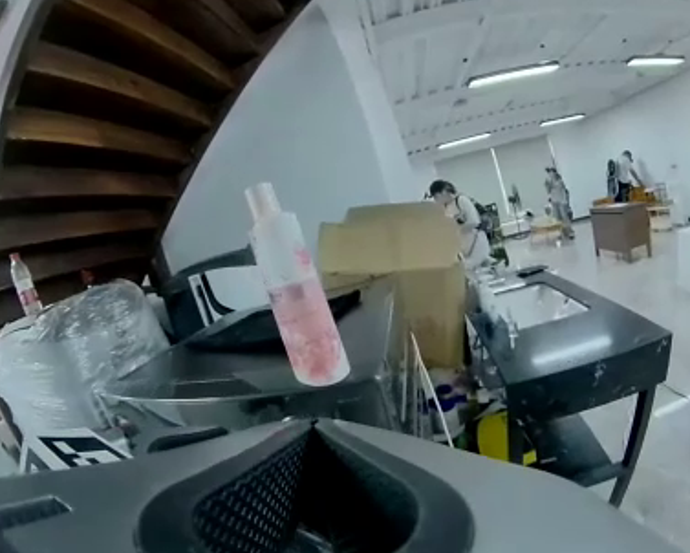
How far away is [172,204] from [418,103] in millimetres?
3489

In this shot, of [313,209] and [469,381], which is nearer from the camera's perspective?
[469,381]

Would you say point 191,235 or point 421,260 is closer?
point 421,260

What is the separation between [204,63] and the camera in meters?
1.14

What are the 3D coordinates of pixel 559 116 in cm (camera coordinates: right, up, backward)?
(417.0, 307.6, -422.1)

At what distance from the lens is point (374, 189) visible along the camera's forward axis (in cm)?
160.1

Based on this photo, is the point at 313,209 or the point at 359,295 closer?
the point at 359,295

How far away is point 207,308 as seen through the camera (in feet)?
4.25

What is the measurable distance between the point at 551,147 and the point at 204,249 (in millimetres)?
6395

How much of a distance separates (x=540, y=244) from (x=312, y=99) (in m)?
5.63

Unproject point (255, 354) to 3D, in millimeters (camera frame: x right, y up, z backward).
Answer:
(-151, -132, -441)

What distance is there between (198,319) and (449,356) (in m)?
1.22

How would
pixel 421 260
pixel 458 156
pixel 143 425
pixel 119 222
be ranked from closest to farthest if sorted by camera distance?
pixel 143 425, pixel 421 260, pixel 119 222, pixel 458 156

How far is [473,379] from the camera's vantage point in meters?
1.22

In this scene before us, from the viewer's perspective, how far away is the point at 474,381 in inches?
47.81

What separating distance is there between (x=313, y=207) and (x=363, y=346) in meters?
1.42

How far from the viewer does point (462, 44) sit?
2.30 metres

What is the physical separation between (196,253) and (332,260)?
4.164 feet

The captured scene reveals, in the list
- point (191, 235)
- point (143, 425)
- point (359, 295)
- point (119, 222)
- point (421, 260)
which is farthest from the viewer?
point (191, 235)

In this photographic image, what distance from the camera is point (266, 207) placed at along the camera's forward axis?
256 mm

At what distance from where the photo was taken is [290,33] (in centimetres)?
136.7

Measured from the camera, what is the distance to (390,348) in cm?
35.0

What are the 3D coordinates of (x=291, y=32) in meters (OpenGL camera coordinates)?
(-0.300, 1.515, -1.363)
